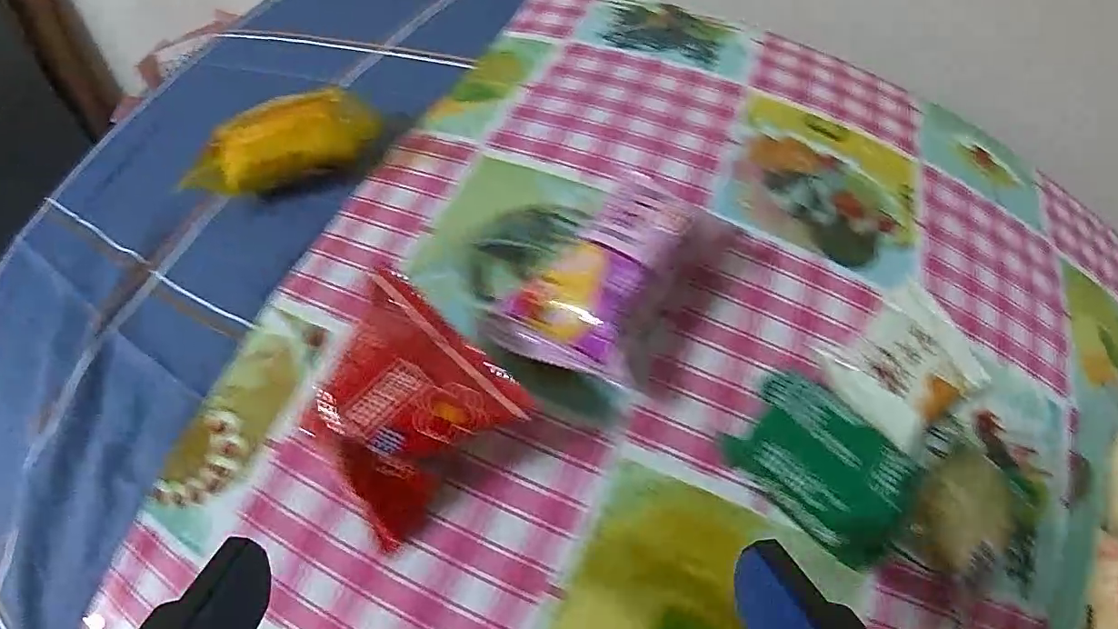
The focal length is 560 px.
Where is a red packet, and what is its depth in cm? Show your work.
Position in the image: (411, 406)
Opposite edges: (339, 456), (459, 333)
Apparent size = sqrt((459 - 339)**2 + (456 - 333)**2) = 172 px
True size ~ 5.7 cm
Distance from the camera = focal length * true size / apparent size = 560 * 5.7 / 172 = 18.6 cm
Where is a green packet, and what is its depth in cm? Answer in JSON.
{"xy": [820, 465], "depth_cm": 17.3}
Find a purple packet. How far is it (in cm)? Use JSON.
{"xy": [593, 288], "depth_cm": 19.6}
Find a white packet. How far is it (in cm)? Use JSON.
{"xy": [906, 361], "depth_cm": 19.2}
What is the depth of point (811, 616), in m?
0.08
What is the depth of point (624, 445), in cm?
20.9
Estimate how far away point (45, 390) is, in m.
0.24
